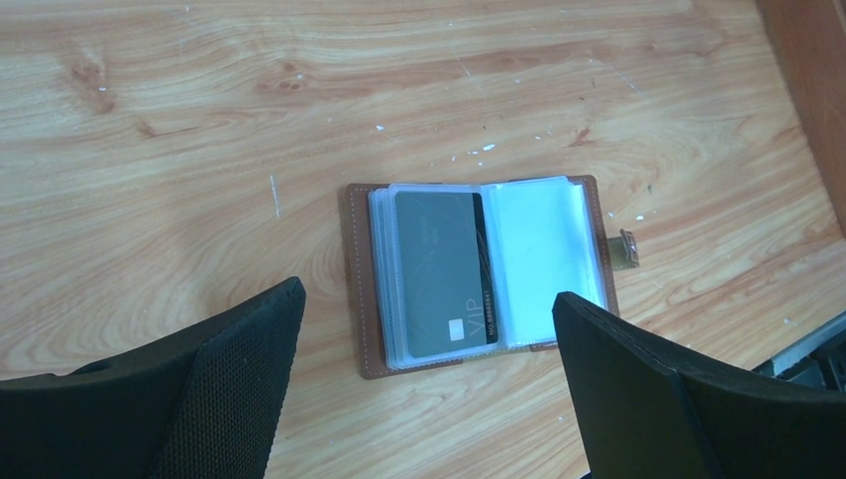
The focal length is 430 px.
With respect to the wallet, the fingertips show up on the left side of the frame.
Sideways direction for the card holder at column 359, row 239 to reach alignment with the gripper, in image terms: right.
